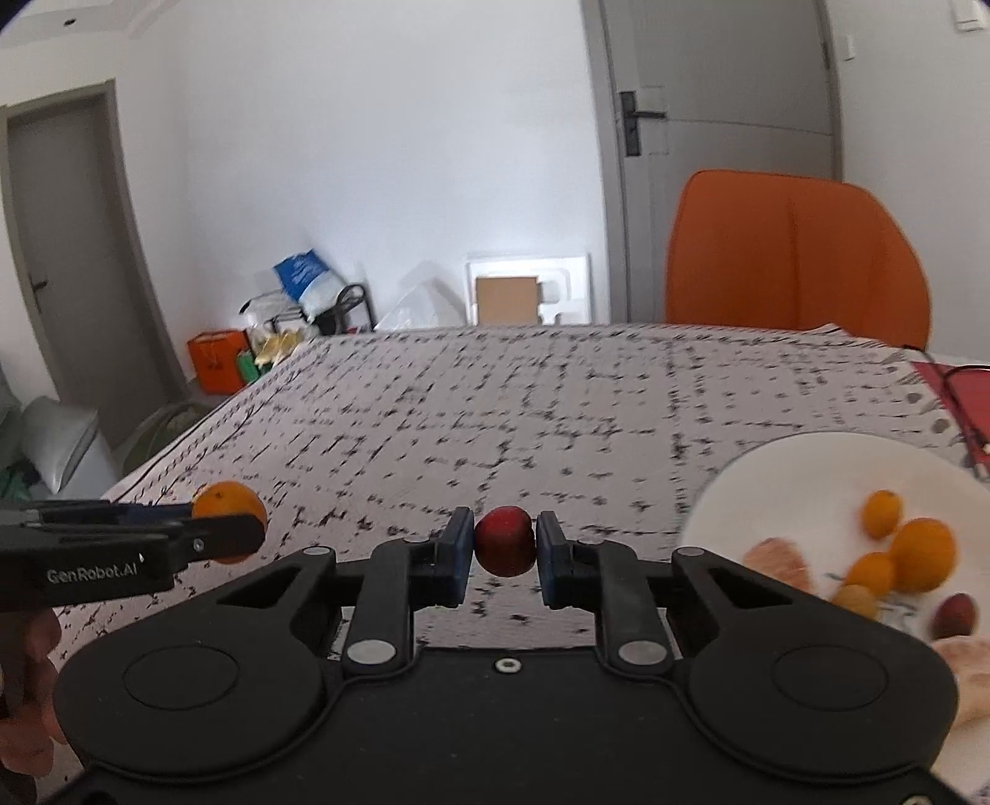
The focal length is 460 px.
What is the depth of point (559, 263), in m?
1.621
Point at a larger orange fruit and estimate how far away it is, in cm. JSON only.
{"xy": [224, 498], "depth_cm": 18.4}
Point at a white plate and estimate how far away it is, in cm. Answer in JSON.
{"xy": [805, 487], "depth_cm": 20.2}
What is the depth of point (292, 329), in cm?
189.3
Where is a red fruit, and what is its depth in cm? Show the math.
Position in the image: (503, 535)
Edge pixels: (505, 506), (505, 577)
Span in the image = 577 - 506 = 71 px
Actual span: about 1.9 cm
Distance from the camera = focal length * actual span / span in the image = 460 * 1.9 / 71 = 12.3 cm
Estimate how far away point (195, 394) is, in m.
2.315
